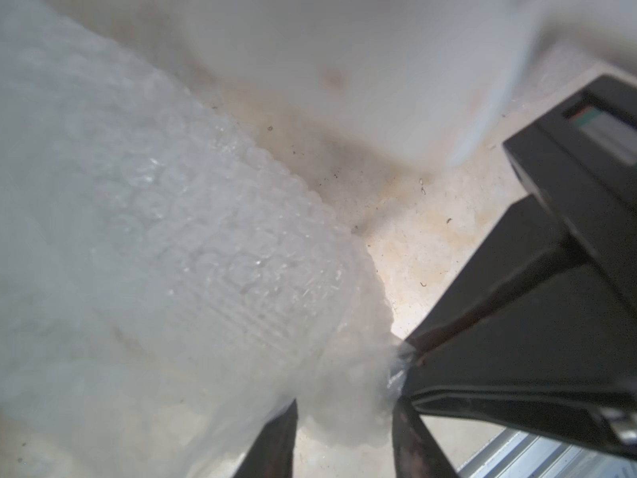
closer to viewer the surface at column 537, row 126 vs the surface at column 464, row 177: the surface at column 537, row 126
the surface at column 477, row 454 vs the surface at column 74, row 455 nearer: the surface at column 74, row 455
depth of the surface at column 412, row 280: 19.6cm
the surface at column 432, row 216 range from camera: 20.1cm
depth reading for the surface at column 403, row 195: 19.6cm
